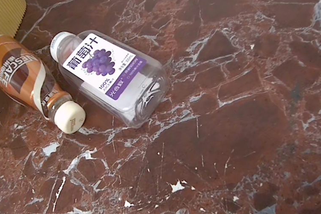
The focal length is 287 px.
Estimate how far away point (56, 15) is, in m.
0.46
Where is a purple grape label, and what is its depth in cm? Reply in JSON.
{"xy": [110, 77], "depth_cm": 30.3}
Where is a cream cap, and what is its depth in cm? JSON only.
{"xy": [69, 117], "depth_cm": 30.6}
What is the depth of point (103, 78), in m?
0.30
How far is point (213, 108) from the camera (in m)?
0.29
